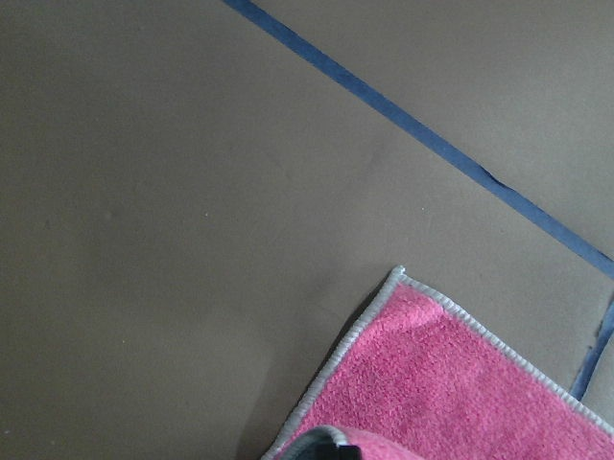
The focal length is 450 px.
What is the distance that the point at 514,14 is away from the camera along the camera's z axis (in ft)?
0.922

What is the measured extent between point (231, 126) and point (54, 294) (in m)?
0.120

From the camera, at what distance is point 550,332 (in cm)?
25.2

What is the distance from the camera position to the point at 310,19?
25.6cm

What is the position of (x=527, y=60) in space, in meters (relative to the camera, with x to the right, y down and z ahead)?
(0.137, -0.107, 0.278)

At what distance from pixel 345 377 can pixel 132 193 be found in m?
0.142

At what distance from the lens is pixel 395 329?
0.766ft

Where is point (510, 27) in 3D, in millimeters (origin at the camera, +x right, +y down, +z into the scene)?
(128, -129, 279)

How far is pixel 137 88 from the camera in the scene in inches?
9.19

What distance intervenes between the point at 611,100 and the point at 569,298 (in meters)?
0.134

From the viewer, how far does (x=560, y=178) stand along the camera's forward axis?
0.269 metres

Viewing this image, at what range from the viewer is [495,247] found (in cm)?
25.4

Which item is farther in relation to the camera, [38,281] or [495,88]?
[495,88]

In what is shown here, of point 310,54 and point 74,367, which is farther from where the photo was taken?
point 310,54

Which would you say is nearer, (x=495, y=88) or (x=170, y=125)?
(x=170, y=125)

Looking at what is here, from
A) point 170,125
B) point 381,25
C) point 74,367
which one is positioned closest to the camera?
point 74,367

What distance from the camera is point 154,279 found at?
0.220 metres

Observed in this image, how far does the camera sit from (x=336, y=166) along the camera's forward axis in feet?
0.805

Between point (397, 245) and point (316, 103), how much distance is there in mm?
91

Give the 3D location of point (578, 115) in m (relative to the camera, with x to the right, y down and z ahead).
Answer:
(0.169, -0.073, 0.278)

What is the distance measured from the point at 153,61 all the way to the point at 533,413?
0.278 metres

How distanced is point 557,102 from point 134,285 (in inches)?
10.62

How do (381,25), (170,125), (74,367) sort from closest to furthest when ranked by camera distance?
(74,367)
(170,125)
(381,25)
